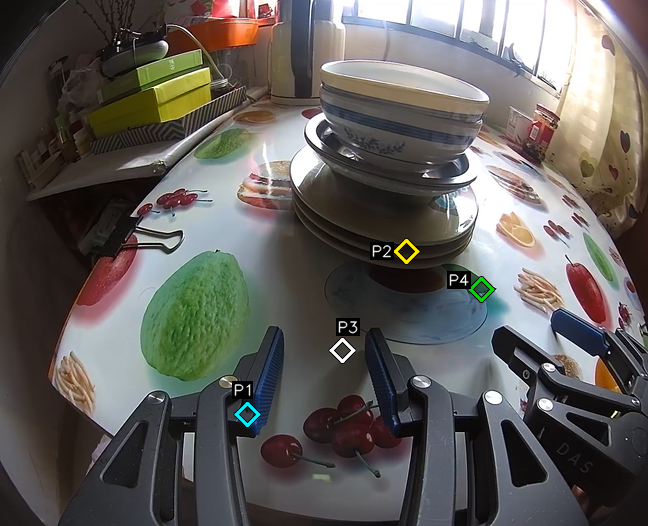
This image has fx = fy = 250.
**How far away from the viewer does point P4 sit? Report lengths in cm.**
15.2

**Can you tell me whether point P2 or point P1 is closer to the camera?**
point P1

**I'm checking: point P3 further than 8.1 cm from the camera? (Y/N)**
Y

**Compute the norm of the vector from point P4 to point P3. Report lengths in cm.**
11.0

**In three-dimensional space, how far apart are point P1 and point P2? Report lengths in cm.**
11.6

